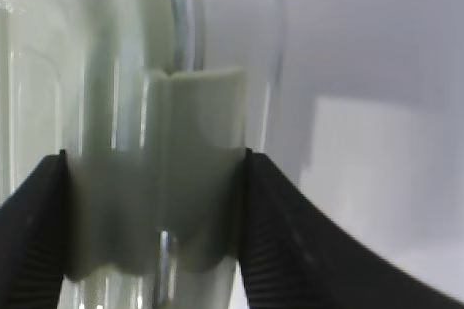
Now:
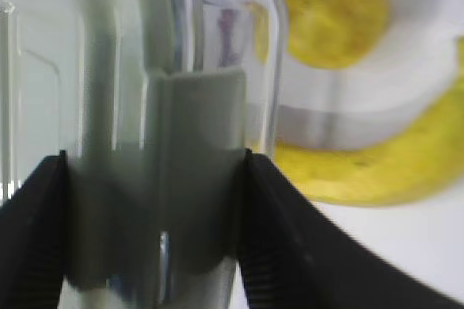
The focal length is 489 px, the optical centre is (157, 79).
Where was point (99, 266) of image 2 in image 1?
moved
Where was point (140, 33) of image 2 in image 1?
moved
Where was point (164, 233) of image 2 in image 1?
moved
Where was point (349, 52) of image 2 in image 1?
out of view
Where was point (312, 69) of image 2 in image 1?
hidden
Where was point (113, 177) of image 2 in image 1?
moved
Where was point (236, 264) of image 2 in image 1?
on the gripper
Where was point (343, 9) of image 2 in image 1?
out of view
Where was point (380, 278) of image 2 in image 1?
on the gripper
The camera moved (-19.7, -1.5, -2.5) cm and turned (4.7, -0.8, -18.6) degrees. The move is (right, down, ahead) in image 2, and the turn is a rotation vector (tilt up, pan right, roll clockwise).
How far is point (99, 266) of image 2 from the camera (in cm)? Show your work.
Same point in image 1: it moved, so can't triangulate
Depth by eye ≈ 10.6 cm
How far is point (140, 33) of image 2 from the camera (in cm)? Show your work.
Same point in image 1: it moved, so can't triangulate
Depth by eye ≈ 9.4 cm
